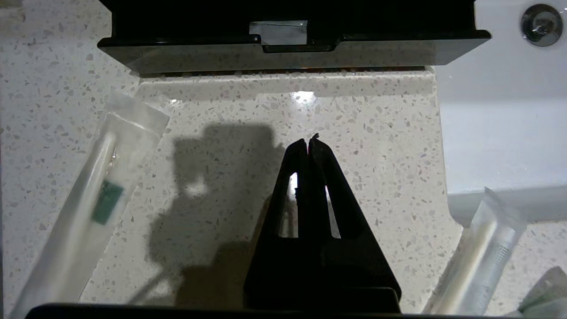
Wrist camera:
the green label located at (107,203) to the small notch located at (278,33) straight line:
16 cm
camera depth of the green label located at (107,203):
20 cm
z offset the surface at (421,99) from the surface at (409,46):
5 cm
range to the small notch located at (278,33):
19 cm
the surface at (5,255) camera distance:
19 cm
